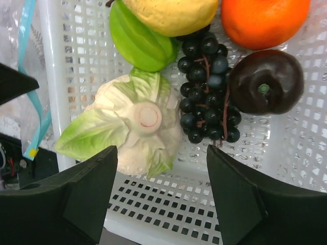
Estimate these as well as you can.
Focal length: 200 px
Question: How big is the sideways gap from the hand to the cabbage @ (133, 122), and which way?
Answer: Left 0.028 m

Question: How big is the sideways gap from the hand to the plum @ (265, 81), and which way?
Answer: Right 0.086 m

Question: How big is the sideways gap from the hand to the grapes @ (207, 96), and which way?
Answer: Right 0.047 m

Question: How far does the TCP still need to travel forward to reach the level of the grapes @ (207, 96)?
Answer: 0.079 m

